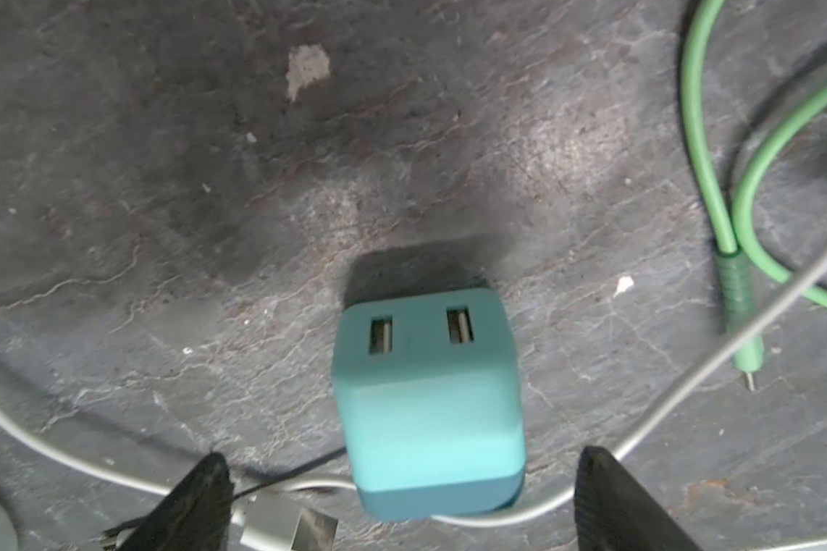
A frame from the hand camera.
From this vantage point, how far off is the teal power block? Round it. Answer in a sentence.
I'd say 4 inches.
0.6 inches of clearance, enough for the teal power block? Yes or no?
No
